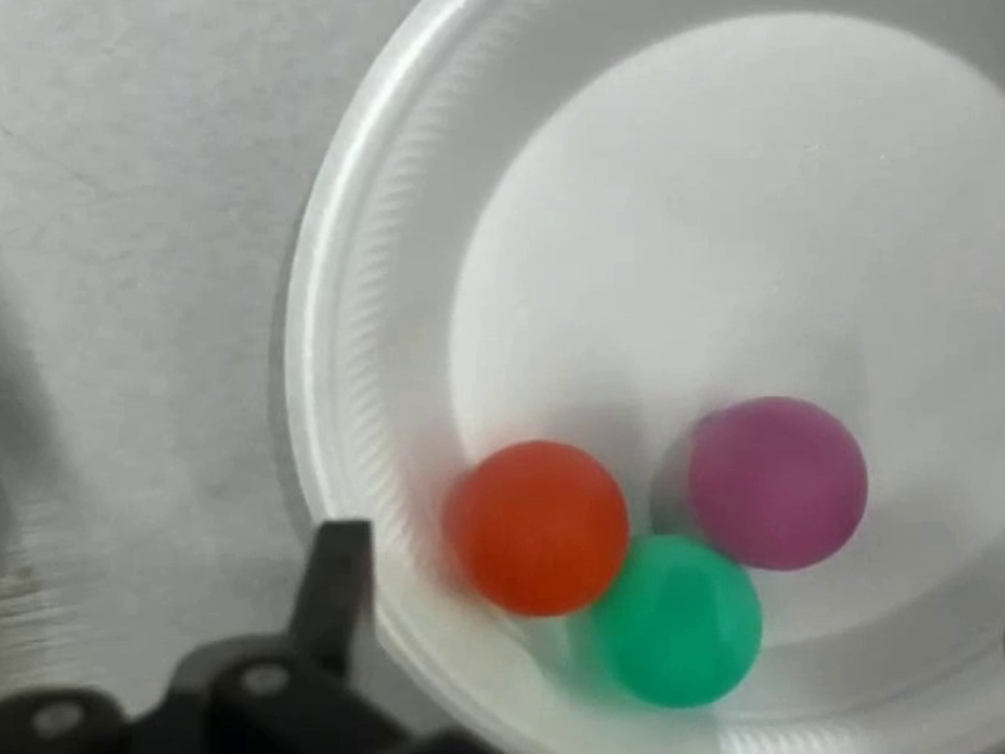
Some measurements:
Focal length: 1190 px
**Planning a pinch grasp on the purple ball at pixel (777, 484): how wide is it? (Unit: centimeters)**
Approx. 3.9 cm.

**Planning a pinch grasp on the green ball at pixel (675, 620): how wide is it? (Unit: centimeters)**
Approx. 3.5 cm.

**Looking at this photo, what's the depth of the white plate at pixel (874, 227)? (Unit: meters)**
Approx. 0.273 m.

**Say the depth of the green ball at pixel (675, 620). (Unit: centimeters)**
Approx. 25.6 cm.

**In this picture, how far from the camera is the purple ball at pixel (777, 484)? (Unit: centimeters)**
Approx. 25.4 cm.

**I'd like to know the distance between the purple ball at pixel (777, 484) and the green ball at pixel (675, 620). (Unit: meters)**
Approx. 0.037 m.

